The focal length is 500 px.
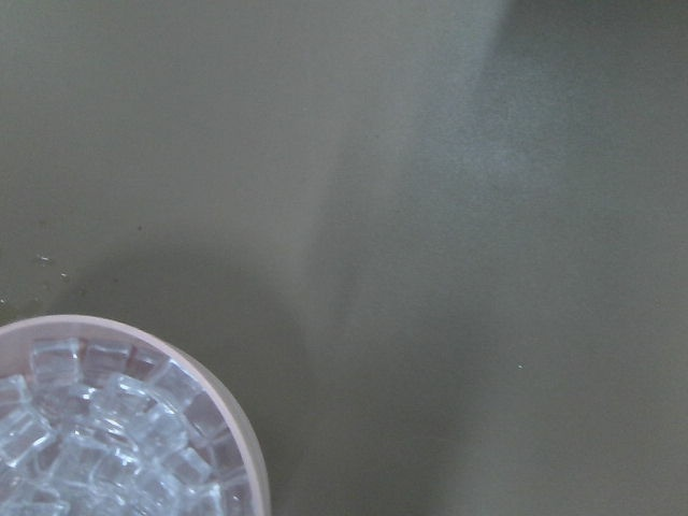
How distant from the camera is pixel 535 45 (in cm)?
33.0

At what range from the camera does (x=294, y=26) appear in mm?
356

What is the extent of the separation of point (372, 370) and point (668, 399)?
0.171 meters

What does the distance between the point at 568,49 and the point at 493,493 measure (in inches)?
11.16

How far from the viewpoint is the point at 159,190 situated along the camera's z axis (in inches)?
13.72

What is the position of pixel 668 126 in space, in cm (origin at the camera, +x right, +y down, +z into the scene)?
(20.2, -8.1, 31.0)

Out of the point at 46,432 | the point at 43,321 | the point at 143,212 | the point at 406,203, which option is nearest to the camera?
the point at 43,321

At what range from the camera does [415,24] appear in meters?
0.345

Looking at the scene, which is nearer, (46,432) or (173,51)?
(46,432)

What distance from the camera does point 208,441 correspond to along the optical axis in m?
0.259

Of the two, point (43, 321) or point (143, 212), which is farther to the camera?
point (143, 212)

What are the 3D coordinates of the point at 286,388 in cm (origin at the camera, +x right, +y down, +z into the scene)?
(-3.7, 8.3, 31.4)

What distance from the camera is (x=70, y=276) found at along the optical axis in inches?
13.63

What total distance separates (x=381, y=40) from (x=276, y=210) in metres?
0.139

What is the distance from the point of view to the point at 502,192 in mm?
317

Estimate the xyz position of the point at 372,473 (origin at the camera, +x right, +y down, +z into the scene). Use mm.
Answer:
(16, 131, 299)

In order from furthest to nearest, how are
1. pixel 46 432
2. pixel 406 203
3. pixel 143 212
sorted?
pixel 143 212
pixel 406 203
pixel 46 432

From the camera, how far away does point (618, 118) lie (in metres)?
0.315

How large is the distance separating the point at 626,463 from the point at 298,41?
341 mm

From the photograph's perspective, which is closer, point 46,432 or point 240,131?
point 46,432

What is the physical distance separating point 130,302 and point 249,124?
0.483 feet

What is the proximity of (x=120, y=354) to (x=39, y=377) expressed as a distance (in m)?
0.044

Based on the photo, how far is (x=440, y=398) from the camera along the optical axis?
0.301m
